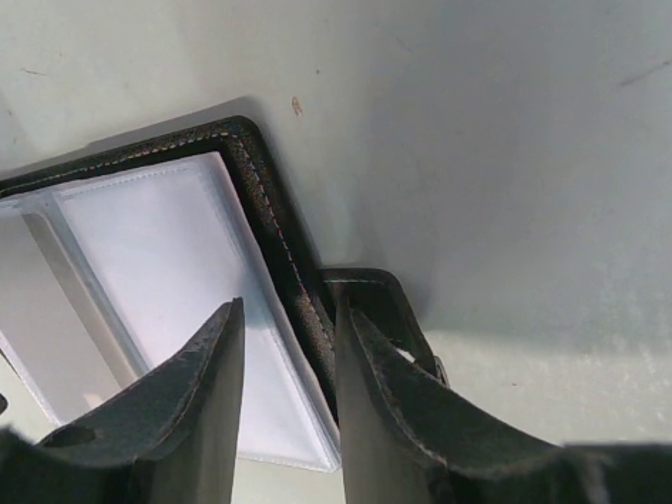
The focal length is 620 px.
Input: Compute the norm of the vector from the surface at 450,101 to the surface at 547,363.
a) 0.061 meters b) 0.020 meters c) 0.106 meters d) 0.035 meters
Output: a)
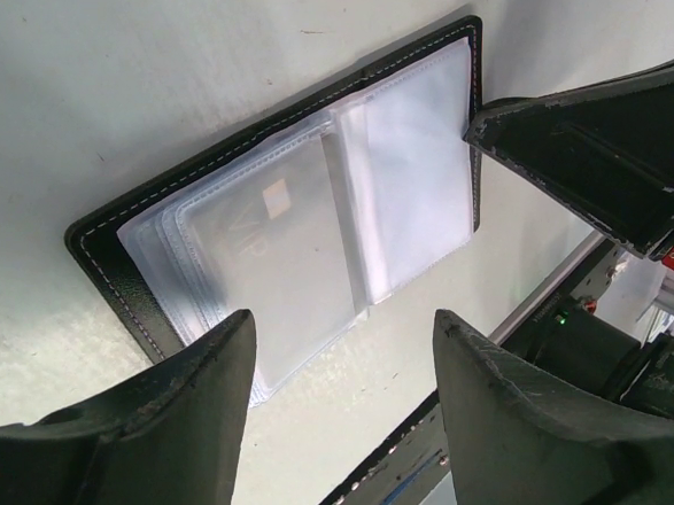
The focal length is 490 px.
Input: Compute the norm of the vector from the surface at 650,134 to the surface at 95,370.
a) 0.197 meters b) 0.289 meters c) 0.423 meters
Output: a)
